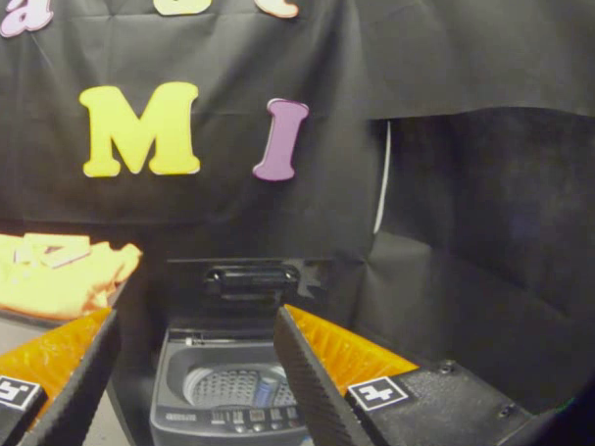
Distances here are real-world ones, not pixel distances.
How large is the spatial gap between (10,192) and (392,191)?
1304 millimetres

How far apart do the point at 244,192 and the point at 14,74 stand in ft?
3.11

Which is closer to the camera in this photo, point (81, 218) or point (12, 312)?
point (12, 312)

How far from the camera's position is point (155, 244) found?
971mm

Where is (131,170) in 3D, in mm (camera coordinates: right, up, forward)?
(-494, 183, 863)

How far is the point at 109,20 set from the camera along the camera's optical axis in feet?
2.28

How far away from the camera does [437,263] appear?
883mm

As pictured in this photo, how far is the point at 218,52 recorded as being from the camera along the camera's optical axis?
83.3 cm

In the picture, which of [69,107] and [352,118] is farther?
[352,118]

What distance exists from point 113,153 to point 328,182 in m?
0.70

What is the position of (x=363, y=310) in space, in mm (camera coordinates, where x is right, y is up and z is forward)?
(249, -353, 1105)

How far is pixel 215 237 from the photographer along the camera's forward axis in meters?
1.03

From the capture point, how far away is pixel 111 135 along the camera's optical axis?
0.81 metres

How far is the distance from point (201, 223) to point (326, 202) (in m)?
0.43

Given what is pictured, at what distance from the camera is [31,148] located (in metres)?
0.74

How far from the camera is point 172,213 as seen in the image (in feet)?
3.12
